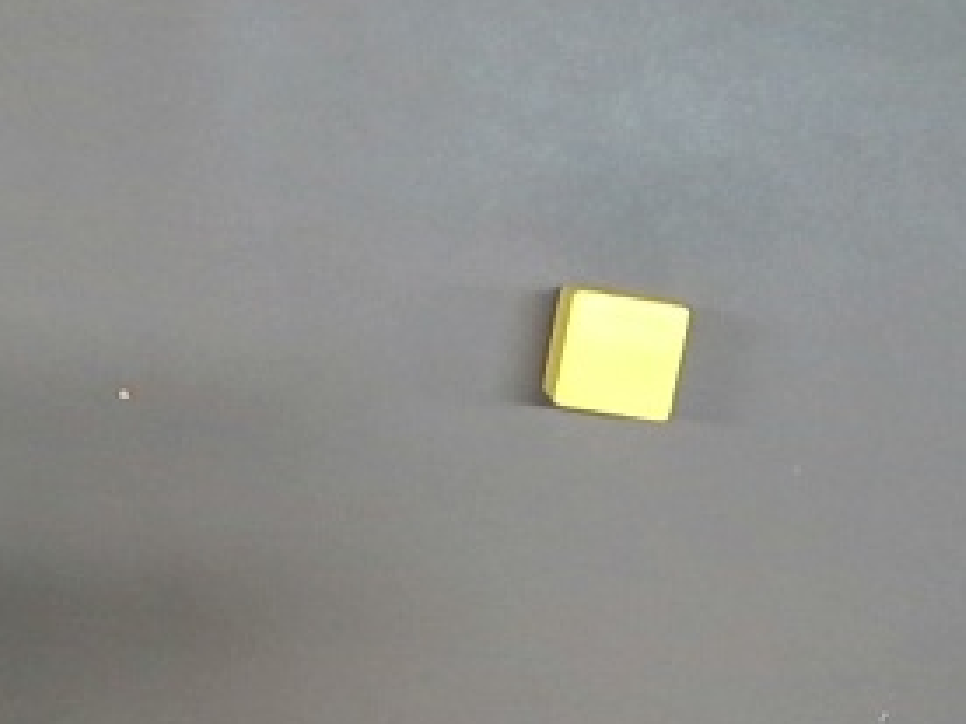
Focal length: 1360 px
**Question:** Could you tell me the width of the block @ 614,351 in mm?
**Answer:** 59 millimetres

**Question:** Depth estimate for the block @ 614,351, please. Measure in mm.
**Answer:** 572 millimetres

